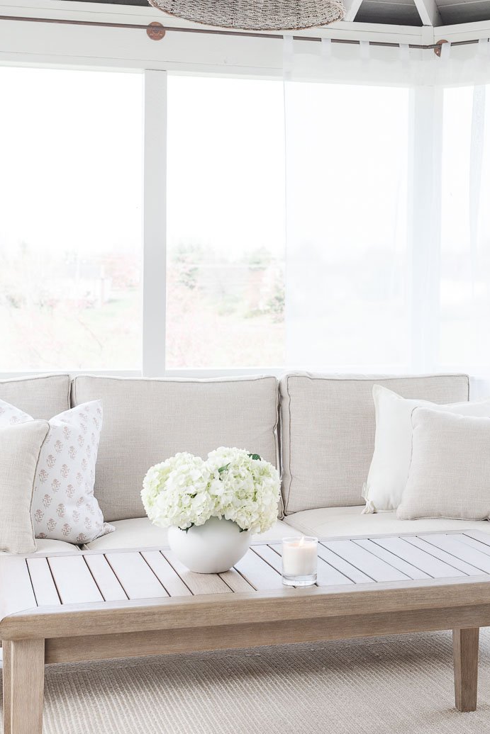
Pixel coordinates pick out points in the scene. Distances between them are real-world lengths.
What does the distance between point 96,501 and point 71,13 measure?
2235 millimetres

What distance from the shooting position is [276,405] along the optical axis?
13.2 ft

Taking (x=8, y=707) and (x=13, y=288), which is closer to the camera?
(x=8, y=707)

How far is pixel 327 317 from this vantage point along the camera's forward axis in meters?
4.72

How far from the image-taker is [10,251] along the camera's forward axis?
478 cm

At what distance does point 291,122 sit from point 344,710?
260 cm

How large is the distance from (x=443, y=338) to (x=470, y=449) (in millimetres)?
1216

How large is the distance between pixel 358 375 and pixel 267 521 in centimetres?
152

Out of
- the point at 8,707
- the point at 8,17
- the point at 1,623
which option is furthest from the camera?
the point at 8,17

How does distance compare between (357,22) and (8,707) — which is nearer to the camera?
(8,707)

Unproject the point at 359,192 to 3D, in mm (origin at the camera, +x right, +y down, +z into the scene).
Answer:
(529, -810, 4733)

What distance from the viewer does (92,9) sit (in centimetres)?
453

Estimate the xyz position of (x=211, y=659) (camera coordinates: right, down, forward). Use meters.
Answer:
(-0.11, 0.99, 3.65)

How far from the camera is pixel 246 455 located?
8.82 ft

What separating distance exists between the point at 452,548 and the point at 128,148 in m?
2.64

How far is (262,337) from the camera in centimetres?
507

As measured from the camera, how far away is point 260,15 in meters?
2.82

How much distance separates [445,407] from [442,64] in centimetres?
188

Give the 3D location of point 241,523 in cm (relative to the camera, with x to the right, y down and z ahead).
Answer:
(-1, 39, 262)

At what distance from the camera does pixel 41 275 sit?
482 cm

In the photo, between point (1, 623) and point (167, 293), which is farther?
point (167, 293)

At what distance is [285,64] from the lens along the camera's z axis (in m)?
4.67

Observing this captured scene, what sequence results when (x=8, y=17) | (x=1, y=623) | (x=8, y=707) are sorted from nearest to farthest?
(x=1, y=623) < (x=8, y=707) < (x=8, y=17)
